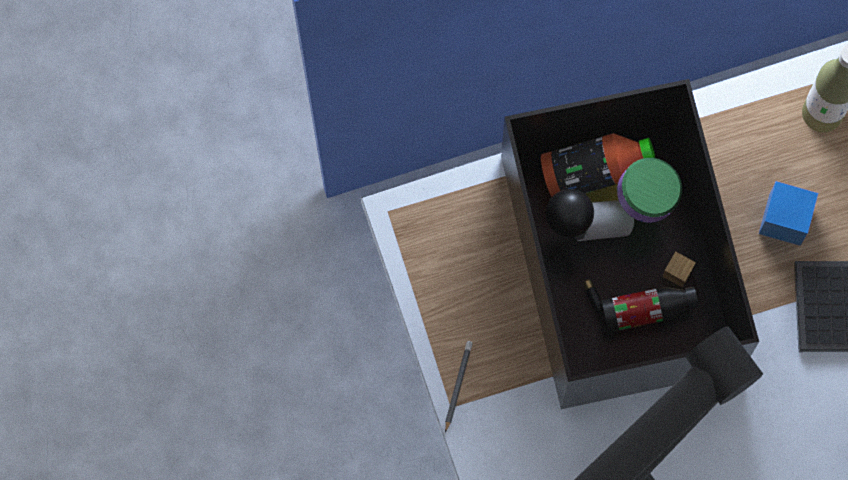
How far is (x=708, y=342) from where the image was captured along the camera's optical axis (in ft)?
7.913

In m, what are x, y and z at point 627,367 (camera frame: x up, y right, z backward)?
(-0.168, 0.268, -2.794)

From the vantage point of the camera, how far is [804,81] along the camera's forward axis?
3.089 metres

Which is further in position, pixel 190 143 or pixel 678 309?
pixel 190 143

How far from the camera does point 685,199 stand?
9.959 ft

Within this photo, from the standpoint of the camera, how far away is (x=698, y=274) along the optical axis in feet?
9.853

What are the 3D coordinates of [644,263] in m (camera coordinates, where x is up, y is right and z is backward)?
(-0.033, 0.313, -3.008)

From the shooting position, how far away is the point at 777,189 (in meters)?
2.977

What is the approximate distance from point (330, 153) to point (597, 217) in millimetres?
754

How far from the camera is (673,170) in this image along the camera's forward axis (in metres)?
2.918

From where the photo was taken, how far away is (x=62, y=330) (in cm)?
372.1

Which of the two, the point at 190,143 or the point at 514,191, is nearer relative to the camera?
the point at 514,191

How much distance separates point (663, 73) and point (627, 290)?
85.1 cm

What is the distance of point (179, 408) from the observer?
367.9 cm

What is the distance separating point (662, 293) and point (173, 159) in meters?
1.193

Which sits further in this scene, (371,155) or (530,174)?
(371,155)

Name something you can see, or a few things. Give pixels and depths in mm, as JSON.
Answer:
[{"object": "block", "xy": [788, 213], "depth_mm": 2966}]

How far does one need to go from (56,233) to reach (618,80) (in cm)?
103.1
